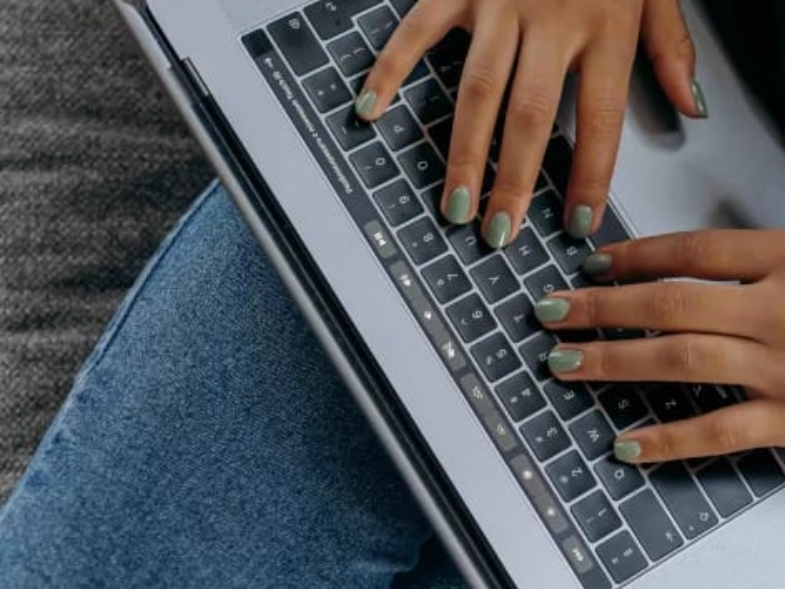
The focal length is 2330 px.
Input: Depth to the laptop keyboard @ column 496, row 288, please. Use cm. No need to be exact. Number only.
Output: 93
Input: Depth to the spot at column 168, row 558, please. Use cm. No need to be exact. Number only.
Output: 96
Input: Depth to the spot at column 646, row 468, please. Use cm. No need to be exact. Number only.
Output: 93
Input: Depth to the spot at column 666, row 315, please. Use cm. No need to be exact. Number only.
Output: 92
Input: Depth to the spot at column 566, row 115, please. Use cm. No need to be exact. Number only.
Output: 97
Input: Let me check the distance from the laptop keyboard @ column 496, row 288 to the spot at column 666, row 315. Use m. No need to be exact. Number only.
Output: 0.07
